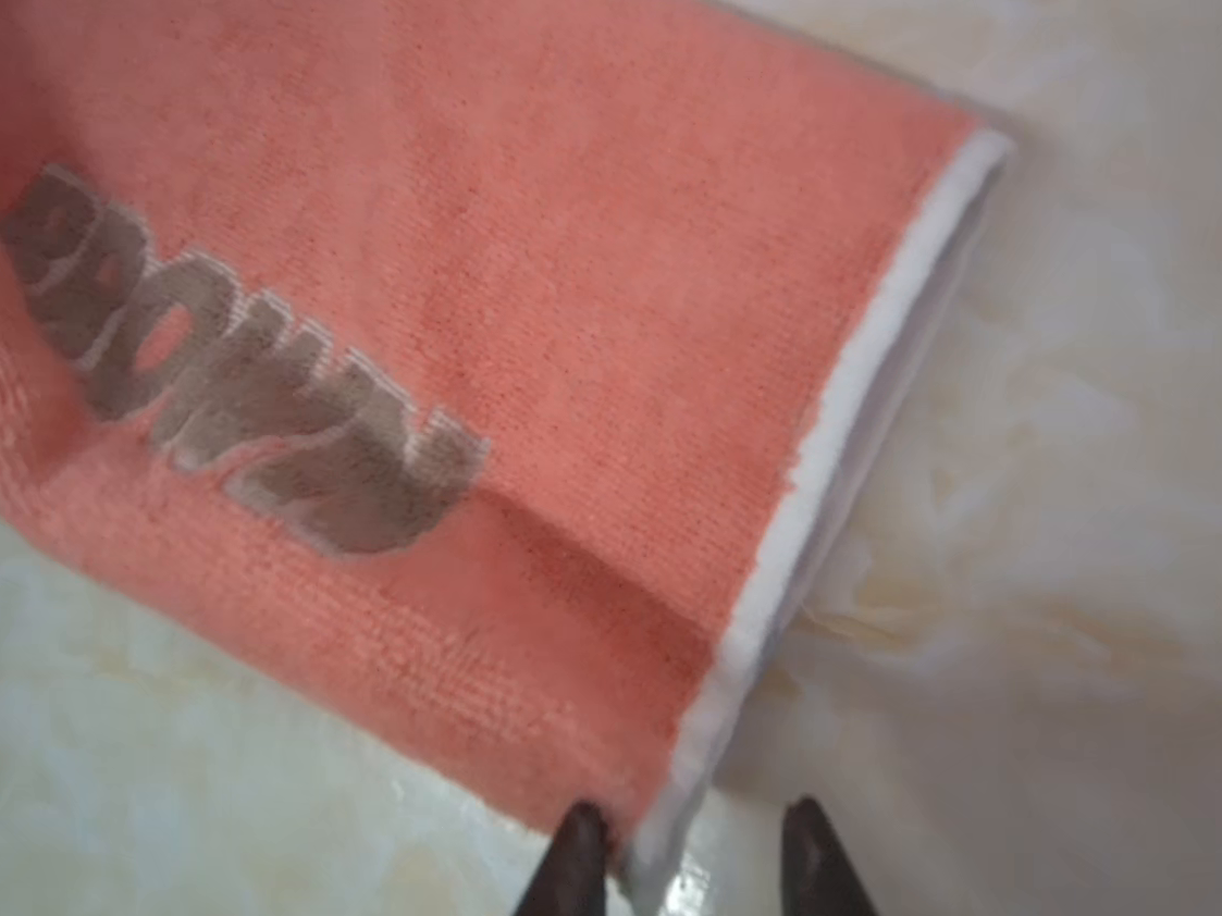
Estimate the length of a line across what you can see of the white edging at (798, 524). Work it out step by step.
Real size ≈ 12.1 cm
Edges: (627, 894), (982, 129)
Size in pixels = √((982 − 627)² + (894 − 129)²) = 843 px
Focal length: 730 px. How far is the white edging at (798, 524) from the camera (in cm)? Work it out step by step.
Distance from the camera = focal length × real size / size in pixels = 730 × 12.1 / 843 = 10.5 cm
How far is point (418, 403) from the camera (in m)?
0.139
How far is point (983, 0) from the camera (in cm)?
13.5
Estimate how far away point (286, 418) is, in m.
0.137
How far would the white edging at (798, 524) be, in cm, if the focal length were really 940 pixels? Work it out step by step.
Distance from the camera = focal length × real size / size in pixels = 940 × 12.1 / 843 = 13.5 cm
